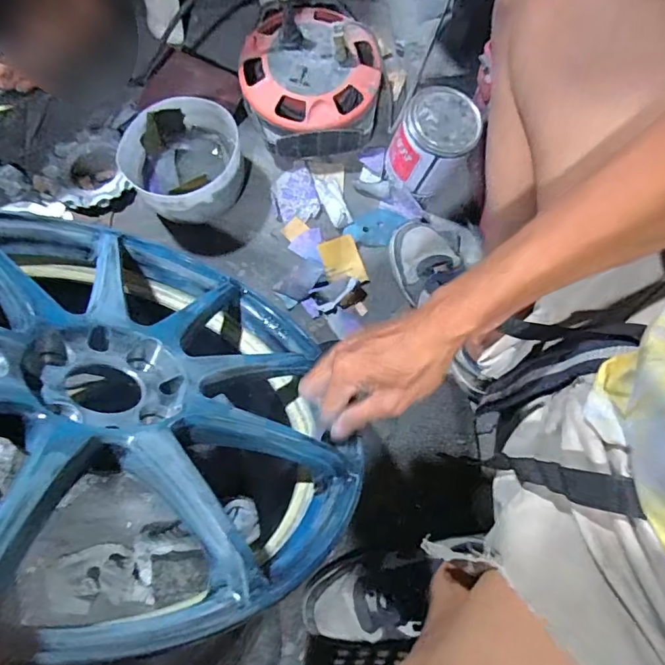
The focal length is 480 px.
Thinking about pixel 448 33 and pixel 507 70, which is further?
pixel 448 33

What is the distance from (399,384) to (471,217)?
46.1 cm

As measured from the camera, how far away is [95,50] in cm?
71.4

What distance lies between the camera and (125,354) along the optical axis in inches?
17.21

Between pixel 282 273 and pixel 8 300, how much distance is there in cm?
37.0

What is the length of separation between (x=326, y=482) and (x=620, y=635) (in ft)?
0.71

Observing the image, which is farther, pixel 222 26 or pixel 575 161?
pixel 222 26

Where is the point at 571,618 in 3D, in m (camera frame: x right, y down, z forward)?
(0.154, 0.184, 0.311)

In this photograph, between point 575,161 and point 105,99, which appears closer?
point 575,161

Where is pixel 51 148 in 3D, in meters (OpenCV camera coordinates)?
(-0.423, -0.277, 0.729)

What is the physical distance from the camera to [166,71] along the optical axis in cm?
69.1

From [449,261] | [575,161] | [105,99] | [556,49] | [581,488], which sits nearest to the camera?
[581,488]

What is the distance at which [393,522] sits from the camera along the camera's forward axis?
63.7 centimetres

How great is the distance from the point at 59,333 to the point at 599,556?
44.2cm

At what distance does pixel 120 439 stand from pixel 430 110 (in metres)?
0.55

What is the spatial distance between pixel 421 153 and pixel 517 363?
32.4 centimetres

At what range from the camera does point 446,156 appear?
630 millimetres

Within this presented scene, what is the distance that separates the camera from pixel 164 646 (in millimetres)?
233

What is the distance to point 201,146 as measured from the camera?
712 millimetres

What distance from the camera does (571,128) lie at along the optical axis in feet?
1.26

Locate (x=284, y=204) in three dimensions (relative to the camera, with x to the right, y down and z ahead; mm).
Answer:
(-72, -192, 728)

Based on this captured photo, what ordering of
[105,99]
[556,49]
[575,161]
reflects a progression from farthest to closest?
[105,99] → [575,161] → [556,49]

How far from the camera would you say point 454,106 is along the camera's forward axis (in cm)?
64.0
